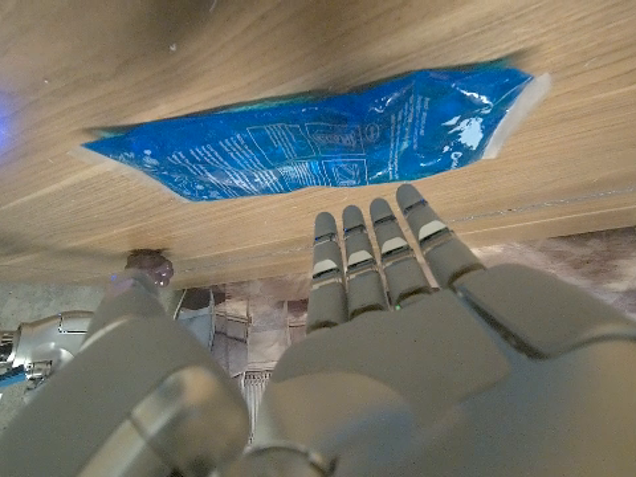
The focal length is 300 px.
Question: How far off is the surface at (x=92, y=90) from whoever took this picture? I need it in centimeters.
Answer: 17.9 cm

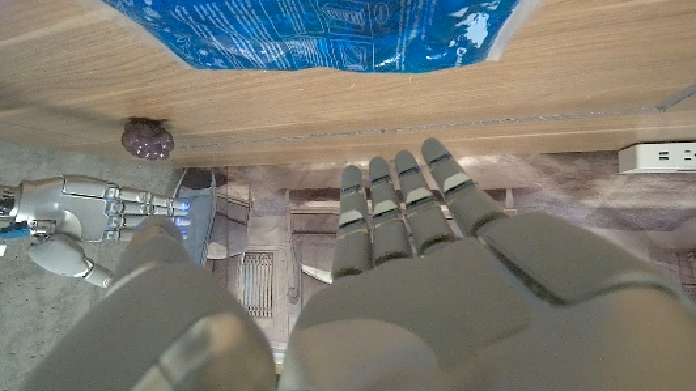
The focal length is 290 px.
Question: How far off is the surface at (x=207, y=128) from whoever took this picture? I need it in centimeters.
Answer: 56.5 cm

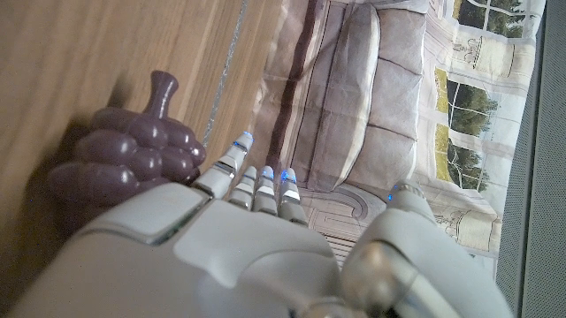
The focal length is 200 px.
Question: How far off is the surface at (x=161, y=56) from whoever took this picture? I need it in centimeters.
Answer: 15.4 cm

